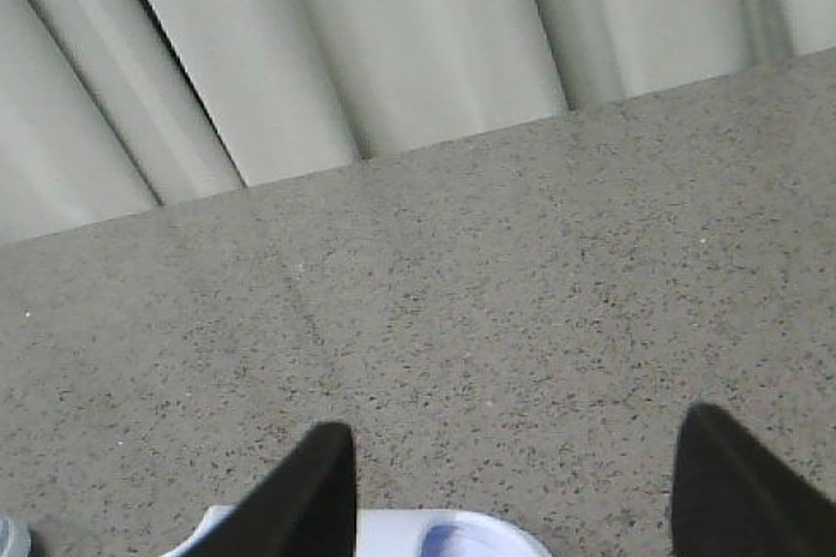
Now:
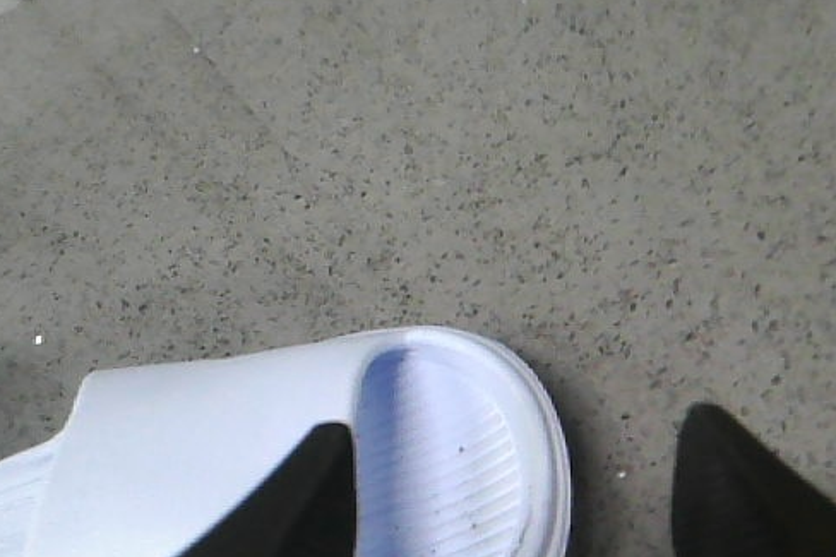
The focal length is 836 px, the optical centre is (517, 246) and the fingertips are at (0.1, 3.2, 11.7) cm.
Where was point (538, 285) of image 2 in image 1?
[559, 496]
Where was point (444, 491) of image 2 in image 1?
out of view
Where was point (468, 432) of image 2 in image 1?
out of view
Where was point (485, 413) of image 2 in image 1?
out of view
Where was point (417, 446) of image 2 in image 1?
out of view
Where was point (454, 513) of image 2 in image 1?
out of view
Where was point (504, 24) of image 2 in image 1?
[553, 289]
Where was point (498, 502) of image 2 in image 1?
out of view
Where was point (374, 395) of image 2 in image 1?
out of view
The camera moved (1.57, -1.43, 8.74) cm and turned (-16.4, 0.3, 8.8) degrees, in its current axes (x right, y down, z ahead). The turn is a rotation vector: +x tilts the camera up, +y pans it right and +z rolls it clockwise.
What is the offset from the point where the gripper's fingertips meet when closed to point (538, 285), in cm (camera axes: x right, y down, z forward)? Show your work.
Match in image 1: (559, 496)
Lens distortion: small
With the camera's turn undone = (559, 496) rotated by (16.4, -0.3, -8.8) degrees = (571, 242)
Shift in y = 242 − 285 = -43 px
Pixels from centre = 242 − 246 = -4 px
Depth = (focal length × move down − pixels from centre × move ahead) / shift = (836 × (-1.43) − (-4) × 8.74) / (-43) = (-1195.48 − (-34.96)) / (-43) = -1160.52 / (-43) = 27.0 cm
Right of the camera = (x − centre x) × depth / focal length = (538 − 517) × 27.0 / 836 = 0.7 cm
Down from the camera = (y − centre y) × depth / focal length = (285 − 246) × 27.0 / 836 = 1.3 cm
Offset = (right, down, depth) − fingertips = (0.7, 1.3, 27.0) − (0.1, 3.2, 11.7) = (0.6, -1.9, 15.3) cm
Would closing now pinch that exact spot? no
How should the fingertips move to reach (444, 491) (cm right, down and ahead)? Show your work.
Match in image 1: out of view, so can't triangulate
Depth by eye ≈ 21.6 cm
Right of the camera = (x − centre x) × depth / focal length = (444 − 517) × 21.6 / 836 = -1.9 cm
Down from the camera = (y − centre y) × depth / focal length = (491 − 246) × 21.6 / 836 = 6.3 cm
Offset = (right, down, depth) − fingertips = (-1.9, 6.3, 21.6) − (0.1, 3.2, 11.7) = (-2.0, 3.1, 9.9) cm
Would closing now pinch that exact spot? no
